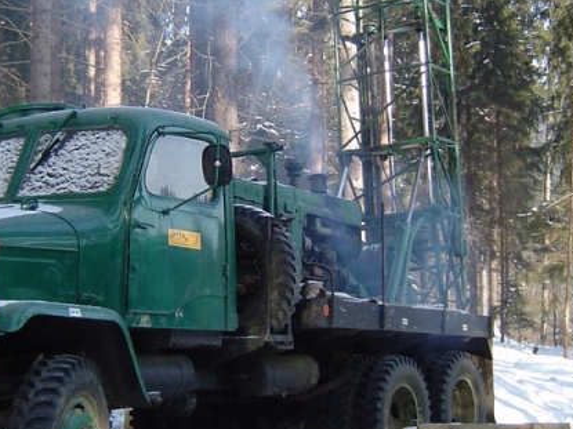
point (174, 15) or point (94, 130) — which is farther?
point (174, 15)

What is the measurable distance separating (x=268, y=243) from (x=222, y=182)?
3.59 ft

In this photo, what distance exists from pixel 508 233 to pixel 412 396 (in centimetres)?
1929

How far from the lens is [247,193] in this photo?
8.55 metres

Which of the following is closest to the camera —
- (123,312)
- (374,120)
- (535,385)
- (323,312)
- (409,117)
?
(123,312)

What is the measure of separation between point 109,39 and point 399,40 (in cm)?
842

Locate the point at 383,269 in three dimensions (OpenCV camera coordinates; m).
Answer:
(0.93, 0.53, 9.16)

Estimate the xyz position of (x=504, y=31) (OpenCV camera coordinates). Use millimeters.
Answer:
(5807, -4906, 25406)

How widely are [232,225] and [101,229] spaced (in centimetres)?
159

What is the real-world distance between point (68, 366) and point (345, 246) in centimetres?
544

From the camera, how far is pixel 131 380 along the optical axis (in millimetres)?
6183

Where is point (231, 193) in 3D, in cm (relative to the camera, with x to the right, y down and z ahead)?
(-46, -17, 781)

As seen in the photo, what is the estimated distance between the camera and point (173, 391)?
22.5ft

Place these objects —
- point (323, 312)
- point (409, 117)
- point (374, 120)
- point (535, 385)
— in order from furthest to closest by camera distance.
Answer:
point (409, 117)
point (535, 385)
point (374, 120)
point (323, 312)

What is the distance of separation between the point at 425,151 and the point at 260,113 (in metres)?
21.4

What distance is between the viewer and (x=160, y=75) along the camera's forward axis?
31.4m

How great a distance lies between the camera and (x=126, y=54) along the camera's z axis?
94.9 feet

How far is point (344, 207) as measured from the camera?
34.6 feet

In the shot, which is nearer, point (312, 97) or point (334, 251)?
point (334, 251)

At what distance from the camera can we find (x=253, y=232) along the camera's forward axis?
26.4 ft

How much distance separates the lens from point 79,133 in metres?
7.10

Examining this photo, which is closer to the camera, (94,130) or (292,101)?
(94,130)

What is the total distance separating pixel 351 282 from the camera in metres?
10.6
